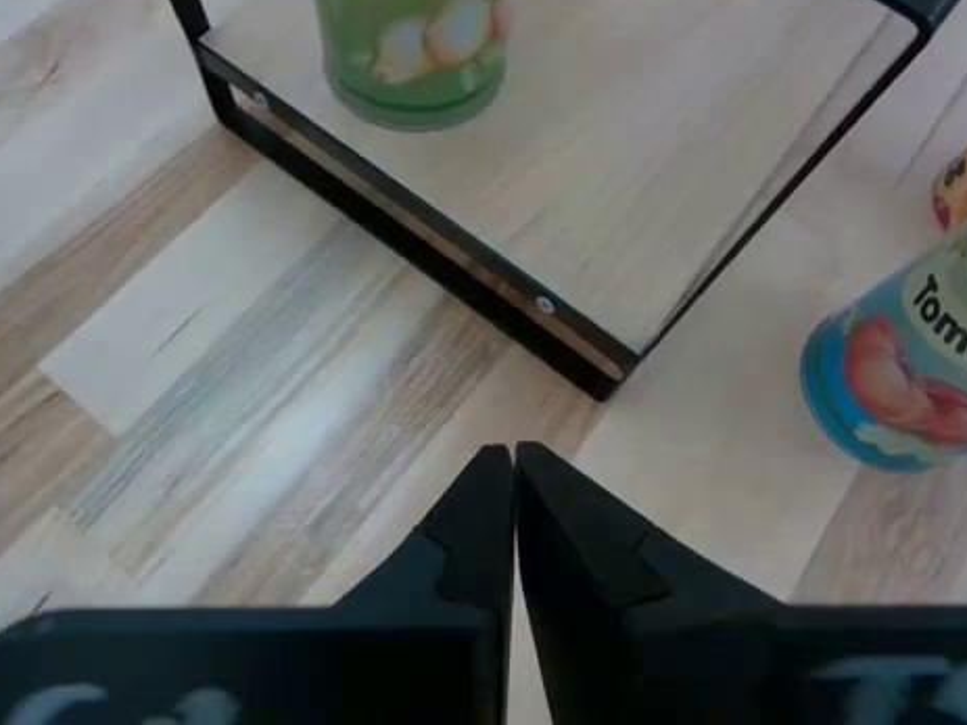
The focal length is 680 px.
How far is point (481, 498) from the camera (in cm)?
8.3
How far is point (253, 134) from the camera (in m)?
0.285
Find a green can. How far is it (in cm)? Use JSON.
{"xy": [416, 26], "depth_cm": 20.4}
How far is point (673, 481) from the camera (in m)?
0.248
